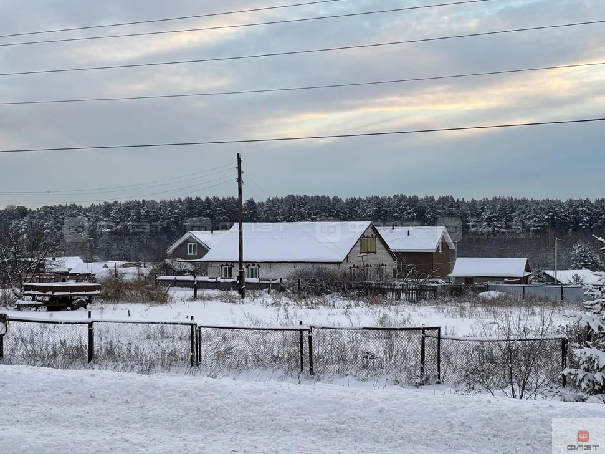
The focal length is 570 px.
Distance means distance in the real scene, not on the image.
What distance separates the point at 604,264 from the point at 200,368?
8.01 metres

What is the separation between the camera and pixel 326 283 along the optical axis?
35.8m

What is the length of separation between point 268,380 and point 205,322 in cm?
968

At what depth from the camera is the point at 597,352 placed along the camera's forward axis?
837cm

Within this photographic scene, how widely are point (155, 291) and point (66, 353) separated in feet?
58.1

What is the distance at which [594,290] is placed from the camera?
9143 millimetres

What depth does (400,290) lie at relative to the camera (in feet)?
107

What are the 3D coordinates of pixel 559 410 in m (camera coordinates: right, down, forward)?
(3.22, 2.30, 7.11)

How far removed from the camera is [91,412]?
24.6 feet

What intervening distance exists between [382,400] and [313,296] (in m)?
25.5

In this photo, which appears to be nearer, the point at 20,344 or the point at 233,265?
the point at 20,344

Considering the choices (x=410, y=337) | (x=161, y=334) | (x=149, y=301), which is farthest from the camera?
(x=149, y=301)

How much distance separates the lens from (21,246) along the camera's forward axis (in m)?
31.0

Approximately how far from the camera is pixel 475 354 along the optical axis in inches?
452

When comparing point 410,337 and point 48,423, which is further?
point 410,337

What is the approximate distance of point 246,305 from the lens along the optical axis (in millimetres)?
27365

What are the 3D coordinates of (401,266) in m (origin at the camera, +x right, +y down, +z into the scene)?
(9.31, 3.73, 53.34)

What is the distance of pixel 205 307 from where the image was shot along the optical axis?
26.5 m

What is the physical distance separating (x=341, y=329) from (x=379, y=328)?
965mm

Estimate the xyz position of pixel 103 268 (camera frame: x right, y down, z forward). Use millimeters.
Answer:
(-22327, 4652, 63500)

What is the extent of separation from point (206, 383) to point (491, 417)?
3.93 meters

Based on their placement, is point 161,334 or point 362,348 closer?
point 362,348

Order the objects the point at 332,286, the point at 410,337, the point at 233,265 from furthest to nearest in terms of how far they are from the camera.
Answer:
1. the point at 233,265
2. the point at 332,286
3. the point at 410,337
